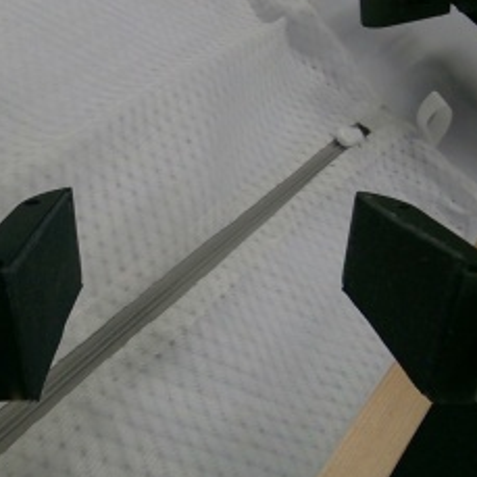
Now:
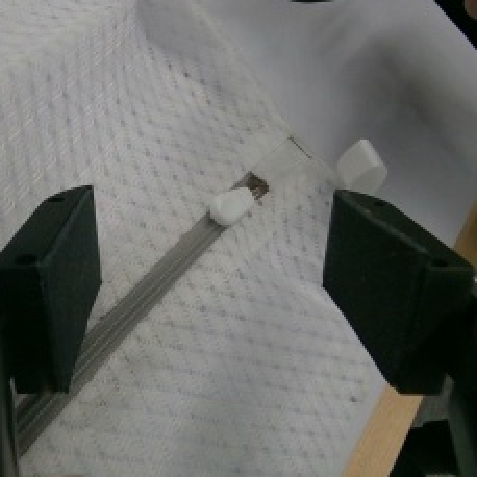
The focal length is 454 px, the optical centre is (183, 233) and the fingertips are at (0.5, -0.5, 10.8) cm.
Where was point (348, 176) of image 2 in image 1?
[425, 117]
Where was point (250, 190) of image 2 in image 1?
[360, 129]
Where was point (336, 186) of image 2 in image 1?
[415, 134]
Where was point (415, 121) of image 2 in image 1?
[470, 109]
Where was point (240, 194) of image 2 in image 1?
[354, 131]
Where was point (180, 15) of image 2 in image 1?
[313, 30]
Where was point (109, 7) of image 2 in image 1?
[266, 27]
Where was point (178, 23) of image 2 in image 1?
[311, 35]
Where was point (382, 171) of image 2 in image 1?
[448, 112]
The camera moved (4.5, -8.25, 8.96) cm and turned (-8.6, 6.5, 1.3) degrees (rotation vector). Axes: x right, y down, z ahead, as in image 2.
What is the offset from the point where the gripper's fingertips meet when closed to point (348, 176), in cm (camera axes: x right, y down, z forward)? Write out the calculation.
Same point in image 1: (425, 117)
Lens distortion: small
Without the rotation = (425, 117) rotated by (8.6, -6.5, -1.3) degrees = (369, 44)
Disparity in y = 44 - 176 = -132 px
Pixels from centre = 44 - 233 = -189 px
Depth = (focal length * move down - pixels from centre * move ahead) / disparity = (454 * (-8.25) - (-189) * 8.96) / (-132) = (-3745.5 - (-1693.44)) / (-132) = -2052.06 / (-132) = 15.5 cm
Right of the camera = (x - centre x) * depth / focal length = (348 - 183) * 15.5 / 454 = 5.6 cm
Down from the camera = (y - centre y) * depth / focal length = (176 - 233) * 15.5 / 454 = -1.9 cm
From the fingertips = (right, down, depth) - fingertips = (5.6, -1.9, 15.5) - (0.5, -0.5, 10.8) = (5.1, -1.4, 4.7) cm
Between the fingers? no
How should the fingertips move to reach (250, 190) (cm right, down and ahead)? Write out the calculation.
Same point in image 1: (360, 129)
Lens distortion: small
Without the rotation = (360, 129) rotated by (8.6, -6.5, -1.3) degrees = (306, 56)
Disparity in y = 56 - 190 = -134 px
Pixels from centre = 56 - 233 = -177 px
Depth = (focal length * move down - pixels from centre * move ahead) / disparity = (454 * (-8.25) - (-177) * 8.96) / (-134) = (-3745.5 - (-1585.92)) / (-134) = -2159.58 / (-134) = 16.1 cm
Right of the camera = (x - centre x) * depth / focal length = (250 - 183) * 16.1 / 454 = 2.4 cm
Down from the camera = (y - centre y) * depth / focal length = (190 - 233) * 16.1 / 454 = -1.5 cm
From the fingertips = (right, down, depth) - fingertips = (2.4, -1.5, 16.1) - (0.5, -0.5, 10.8) = (1.9, -1.0, 5.3) cm
Between the fingers? no
